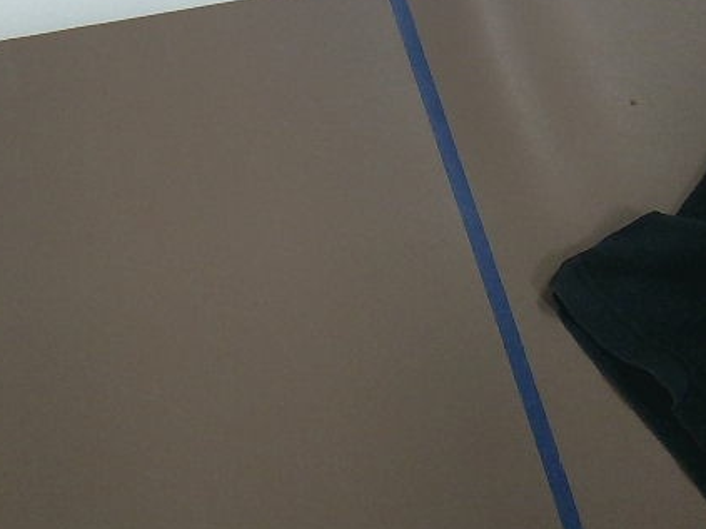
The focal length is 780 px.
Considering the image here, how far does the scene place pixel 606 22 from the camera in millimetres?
493

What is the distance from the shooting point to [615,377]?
1.404ft

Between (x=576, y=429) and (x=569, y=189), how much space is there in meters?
0.14

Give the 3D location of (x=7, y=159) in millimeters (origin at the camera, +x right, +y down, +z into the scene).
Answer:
(-191, -58, 415)

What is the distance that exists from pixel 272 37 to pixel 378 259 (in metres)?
0.15

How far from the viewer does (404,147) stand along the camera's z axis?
449 mm

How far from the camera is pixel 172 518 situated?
377mm

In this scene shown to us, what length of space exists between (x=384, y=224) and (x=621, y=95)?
17.1cm

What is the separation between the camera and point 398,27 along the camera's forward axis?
47.1cm

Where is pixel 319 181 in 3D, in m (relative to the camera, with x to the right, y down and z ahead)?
(-0.019, -0.047, 0.437)

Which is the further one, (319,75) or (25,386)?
(319,75)

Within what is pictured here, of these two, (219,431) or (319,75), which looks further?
(319,75)

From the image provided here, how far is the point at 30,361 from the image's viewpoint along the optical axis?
1.272 ft

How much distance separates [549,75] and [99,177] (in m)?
0.27

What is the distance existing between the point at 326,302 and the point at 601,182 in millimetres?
178

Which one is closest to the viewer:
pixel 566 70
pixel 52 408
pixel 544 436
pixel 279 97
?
pixel 52 408

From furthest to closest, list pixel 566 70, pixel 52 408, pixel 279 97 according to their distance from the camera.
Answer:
pixel 566 70 → pixel 279 97 → pixel 52 408

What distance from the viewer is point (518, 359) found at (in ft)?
1.39

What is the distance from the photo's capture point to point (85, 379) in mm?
389

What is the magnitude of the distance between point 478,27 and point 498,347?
19.7 centimetres

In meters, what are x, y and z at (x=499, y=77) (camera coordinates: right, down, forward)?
(0.088, -0.112, 0.471)

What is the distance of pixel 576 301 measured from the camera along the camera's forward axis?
432 mm

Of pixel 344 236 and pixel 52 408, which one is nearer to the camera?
pixel 52 408
